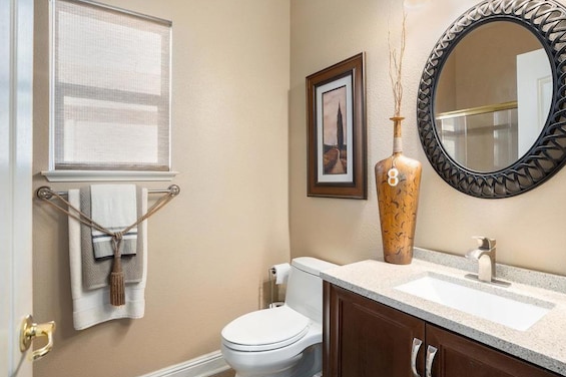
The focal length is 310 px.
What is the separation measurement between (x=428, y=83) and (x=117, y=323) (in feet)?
6.74

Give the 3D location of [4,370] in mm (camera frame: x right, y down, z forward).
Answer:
(-484, 316, 554)

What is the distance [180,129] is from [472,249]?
168 centimetres

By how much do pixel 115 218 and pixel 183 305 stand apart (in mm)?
698

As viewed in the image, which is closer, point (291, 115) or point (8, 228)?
point (8, 228)

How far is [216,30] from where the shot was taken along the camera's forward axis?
2038 mm

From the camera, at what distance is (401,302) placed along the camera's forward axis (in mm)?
963

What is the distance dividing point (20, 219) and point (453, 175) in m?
1.44

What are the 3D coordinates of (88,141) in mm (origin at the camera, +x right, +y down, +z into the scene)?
(-1049, -253, 1680)

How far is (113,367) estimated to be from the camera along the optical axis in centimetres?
177

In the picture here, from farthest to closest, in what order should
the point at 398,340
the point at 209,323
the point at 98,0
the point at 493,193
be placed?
the point at 209,323, the point at 98,0, the point at 493,193, the point at 398,340

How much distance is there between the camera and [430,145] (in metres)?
1.38

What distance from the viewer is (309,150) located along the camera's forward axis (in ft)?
7.03

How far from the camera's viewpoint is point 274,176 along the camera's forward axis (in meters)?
2.32

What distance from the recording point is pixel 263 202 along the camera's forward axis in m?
2.27

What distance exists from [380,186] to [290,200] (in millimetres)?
1061

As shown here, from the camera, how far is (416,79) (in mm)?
1449

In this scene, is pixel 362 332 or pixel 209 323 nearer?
pixel 362 332

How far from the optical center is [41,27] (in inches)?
60.7

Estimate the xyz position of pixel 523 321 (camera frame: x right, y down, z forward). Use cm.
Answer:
(77, 42, 98)

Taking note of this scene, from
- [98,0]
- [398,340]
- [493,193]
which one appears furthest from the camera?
[98,0]

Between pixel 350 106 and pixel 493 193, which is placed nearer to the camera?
pixel 493 193

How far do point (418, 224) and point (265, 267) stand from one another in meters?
1.21
